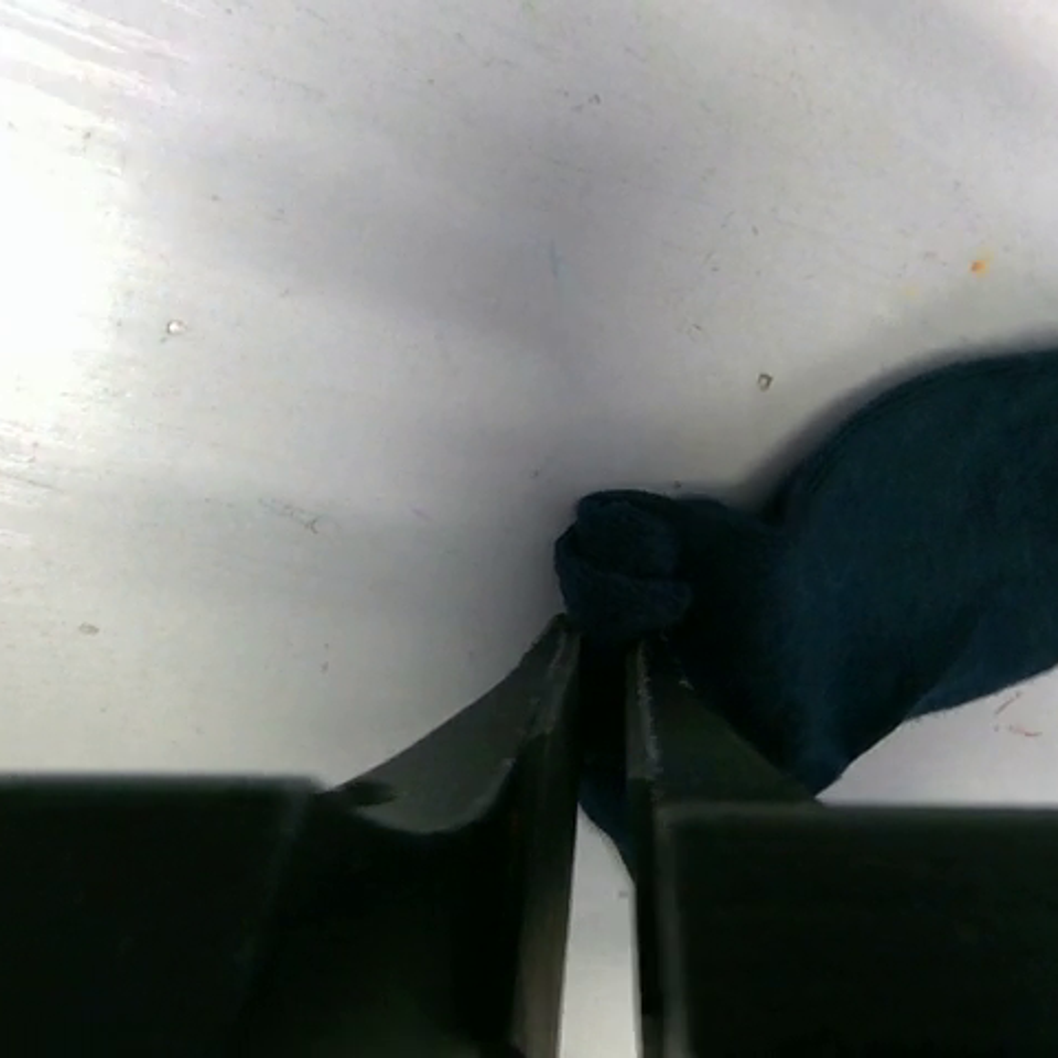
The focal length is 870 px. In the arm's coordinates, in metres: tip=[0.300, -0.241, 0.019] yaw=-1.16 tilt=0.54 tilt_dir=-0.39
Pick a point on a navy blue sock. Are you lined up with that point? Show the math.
Navy blue sock: at (1026, 508)
Spot straight below the gripper: (608, 637)
Gap right in the picture: about 0.090 m
Gap up in the picture: about 0.009 m
Picture right, in the arm's axes = (cos(yaw), sin(yaw)) = (cos(-1.16), sin(-1.16)) = (0.399, -0.917)
Picture up, in the arm's axes = (-sin(yaw), cos(yaw)) = (0.917, 0.399)
Move = gap right * picture right + gap up * picture up = 0.090 * (0.399, -0.917) + 0.009 * (0.917, 0.399) = (0.044, -0.079) m
New position = tip + move = (0.300, -0.241) + (0.044, -0.079) = (0.344, -0.320) m
Length of the move = sqrt(0.044^2 + (-0.079)^2) = 0.090 m
Lined up (within 0.02 m)? 0.090 >= 0.02, so no
